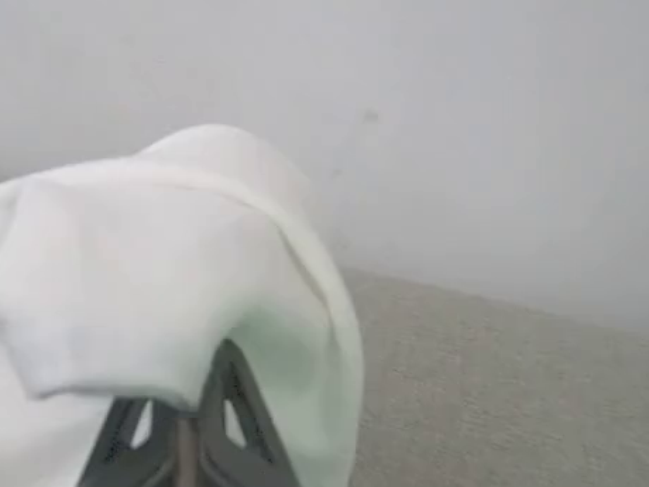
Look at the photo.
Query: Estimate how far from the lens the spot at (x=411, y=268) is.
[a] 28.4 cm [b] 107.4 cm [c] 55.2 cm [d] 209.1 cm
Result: c
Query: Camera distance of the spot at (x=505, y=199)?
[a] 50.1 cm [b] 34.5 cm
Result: a
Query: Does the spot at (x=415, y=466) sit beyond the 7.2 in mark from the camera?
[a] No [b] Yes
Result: b
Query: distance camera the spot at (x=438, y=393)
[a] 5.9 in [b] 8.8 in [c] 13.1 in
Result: c
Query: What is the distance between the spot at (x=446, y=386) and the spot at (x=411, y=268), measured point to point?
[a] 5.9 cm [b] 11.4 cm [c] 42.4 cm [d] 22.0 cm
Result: d
